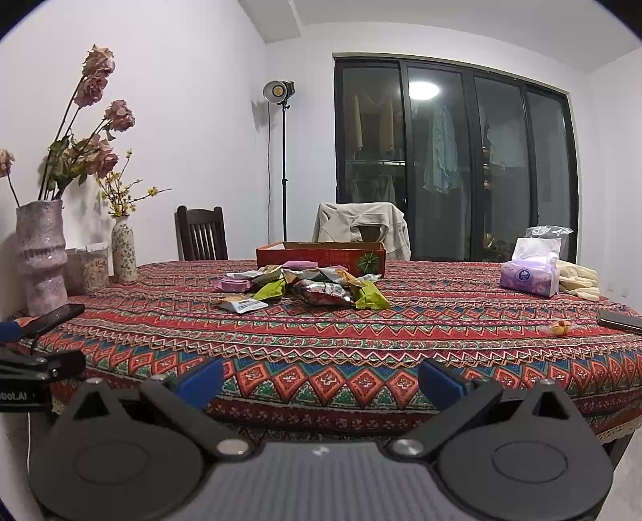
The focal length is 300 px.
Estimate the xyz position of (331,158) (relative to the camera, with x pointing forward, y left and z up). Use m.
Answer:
(2.126, -0.068, 0.998)

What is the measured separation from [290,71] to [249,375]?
8.357 feet

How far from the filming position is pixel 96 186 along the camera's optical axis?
67.4 centimetres

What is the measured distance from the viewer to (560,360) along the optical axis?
0.260 metres

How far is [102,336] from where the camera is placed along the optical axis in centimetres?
35.5

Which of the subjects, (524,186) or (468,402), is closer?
(468,402)

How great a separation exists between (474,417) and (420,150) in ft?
8.271

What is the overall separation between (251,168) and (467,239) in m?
1.788

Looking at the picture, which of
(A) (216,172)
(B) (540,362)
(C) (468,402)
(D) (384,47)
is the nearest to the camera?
(C) (468,402)

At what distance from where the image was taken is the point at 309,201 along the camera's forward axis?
7.188ft

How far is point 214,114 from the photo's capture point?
4.499 ft

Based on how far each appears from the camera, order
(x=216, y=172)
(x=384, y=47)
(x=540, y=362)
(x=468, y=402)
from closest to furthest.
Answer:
(x=468, y=402)
(x=540, y=362)
(x=216, y=172)
(x=384, y=47)

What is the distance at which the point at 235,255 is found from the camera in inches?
68.94

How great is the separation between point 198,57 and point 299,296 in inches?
57.82

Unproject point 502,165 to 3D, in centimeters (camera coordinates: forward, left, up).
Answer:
(205.6, -154.6, 106.3)

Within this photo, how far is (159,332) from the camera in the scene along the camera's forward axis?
38.0cm

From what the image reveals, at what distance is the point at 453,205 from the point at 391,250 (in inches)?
41.38

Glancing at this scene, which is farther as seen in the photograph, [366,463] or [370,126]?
[370,126]

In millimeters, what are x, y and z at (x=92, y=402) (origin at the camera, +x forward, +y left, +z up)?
(64, 68, -34)

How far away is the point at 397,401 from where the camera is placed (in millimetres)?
246

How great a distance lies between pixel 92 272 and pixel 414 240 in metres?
2.233

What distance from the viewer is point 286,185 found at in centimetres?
215.7

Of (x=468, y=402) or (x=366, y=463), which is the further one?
(x=468, y=402)
